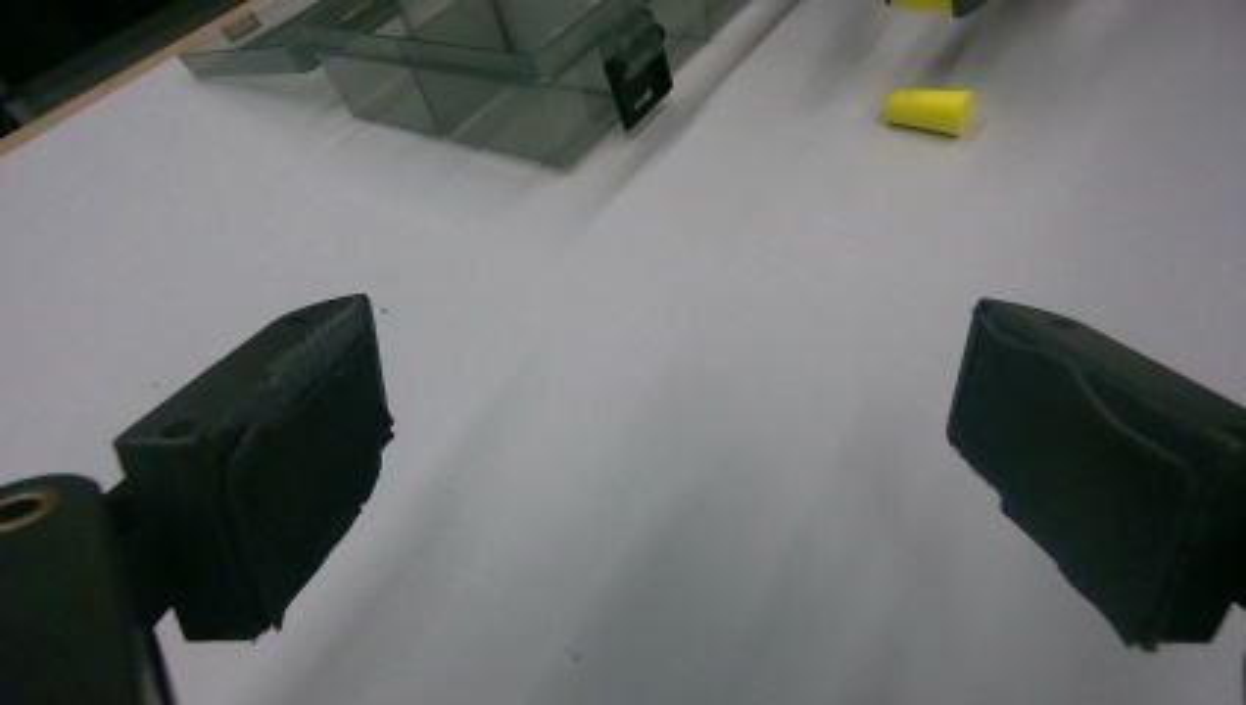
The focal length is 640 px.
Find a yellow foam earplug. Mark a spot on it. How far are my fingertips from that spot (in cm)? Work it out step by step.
Where the fingertips would meet: at (679, 363), depth ≈ 11.2 cm
Yellow foam earplug: at (924, 110), depth ≈ 19.1 cm
Forward = object depth - fingertip depth = 19.1 - 11.2 = 7.9 cm
Right of the fingertips ≈ 8.1 cm
Down from the fingertips ≈ -7.5 cm
Straight-line distance = sqrt(forward^2 + right^2 + down^2) = sqrt(7.9^2 + 8.1^2 + (-7.5)^2) = 13.6 cm
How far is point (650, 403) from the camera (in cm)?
15.2
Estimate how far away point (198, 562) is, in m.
0.064
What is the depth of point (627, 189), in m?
0.208
